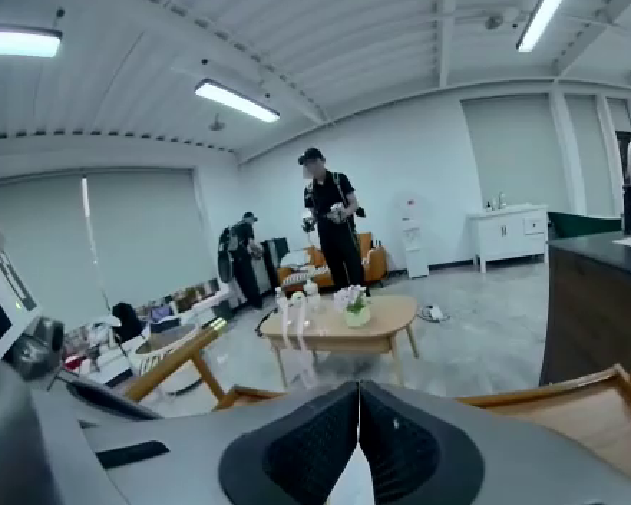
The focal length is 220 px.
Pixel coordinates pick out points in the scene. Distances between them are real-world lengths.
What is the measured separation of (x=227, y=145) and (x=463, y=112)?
391.0 centimetres

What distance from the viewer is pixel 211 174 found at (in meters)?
3.74

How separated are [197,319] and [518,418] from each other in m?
3.63

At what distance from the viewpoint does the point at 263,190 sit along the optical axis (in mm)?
4132

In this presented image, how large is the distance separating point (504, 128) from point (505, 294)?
2.50m

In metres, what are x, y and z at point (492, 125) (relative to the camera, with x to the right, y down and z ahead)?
(2.417, -1.946, 2.305)

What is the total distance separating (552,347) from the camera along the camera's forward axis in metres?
0.45

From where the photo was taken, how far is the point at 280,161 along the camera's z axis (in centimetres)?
386.9

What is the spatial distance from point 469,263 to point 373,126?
2.53m

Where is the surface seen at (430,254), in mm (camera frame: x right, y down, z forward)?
(1714, 3, 2962)

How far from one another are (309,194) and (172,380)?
6.882 ft

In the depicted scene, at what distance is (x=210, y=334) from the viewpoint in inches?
14.92

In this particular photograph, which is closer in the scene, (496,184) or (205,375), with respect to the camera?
(205,375)

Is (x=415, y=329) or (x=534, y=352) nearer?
(x=534, y=352)

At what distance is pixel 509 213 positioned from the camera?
2.02m

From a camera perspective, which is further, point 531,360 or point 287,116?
point 287,116

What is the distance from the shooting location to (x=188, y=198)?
3.56m

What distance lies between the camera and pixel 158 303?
2881 mm

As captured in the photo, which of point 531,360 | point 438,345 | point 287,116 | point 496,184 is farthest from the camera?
point 287,116

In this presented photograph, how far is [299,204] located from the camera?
12.608 ft

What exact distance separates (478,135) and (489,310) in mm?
2575

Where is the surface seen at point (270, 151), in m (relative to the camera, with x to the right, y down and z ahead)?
(-0.861, -1.853, 3.934)

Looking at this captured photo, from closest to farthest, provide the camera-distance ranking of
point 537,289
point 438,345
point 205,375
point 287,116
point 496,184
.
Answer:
point 205,375, point 438,345, point 537,289, point 496,184, point 287,116
